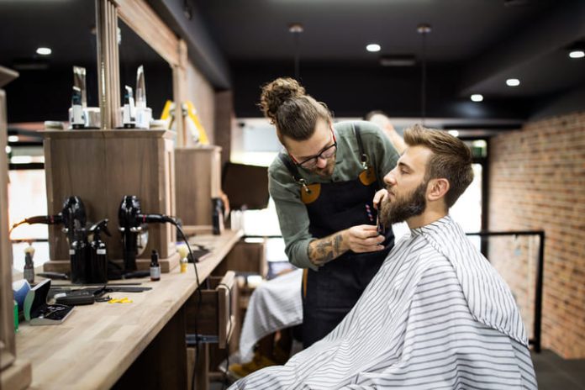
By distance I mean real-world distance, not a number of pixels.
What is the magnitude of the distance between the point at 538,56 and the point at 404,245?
291 cm

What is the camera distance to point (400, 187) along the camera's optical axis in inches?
62.2

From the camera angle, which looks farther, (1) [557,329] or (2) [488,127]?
(2) [488,127]

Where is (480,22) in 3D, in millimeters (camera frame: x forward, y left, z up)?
(3854, -1544, 1419)

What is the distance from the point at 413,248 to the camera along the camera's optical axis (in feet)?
5.19

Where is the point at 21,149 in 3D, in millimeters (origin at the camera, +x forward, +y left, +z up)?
(1571, 908, 154)

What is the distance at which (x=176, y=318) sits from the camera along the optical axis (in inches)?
69.1

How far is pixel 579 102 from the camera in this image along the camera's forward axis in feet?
15.8

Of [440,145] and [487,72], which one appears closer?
[440,145]

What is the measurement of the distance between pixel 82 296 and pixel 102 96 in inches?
35.7

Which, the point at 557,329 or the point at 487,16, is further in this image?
the point at 557,329

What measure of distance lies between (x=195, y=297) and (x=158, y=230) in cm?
32

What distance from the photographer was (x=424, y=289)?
1367 millimetres

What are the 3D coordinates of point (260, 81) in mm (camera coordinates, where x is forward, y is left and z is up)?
(5441, 376, 1322)

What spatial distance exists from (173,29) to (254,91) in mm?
2419

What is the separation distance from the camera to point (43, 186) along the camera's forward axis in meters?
1.74

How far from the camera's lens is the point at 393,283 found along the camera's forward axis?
1.57 meters

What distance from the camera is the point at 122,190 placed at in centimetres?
188

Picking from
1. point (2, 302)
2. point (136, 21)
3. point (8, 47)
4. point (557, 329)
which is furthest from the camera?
point (557, 329)

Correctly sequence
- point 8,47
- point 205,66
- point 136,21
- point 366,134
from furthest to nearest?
point 205,66 → point 136,21 → point 366,134 → point 8,47

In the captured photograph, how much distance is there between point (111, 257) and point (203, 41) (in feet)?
7.72

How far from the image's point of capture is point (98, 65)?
1.97 metres

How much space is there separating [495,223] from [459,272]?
19.4 ft
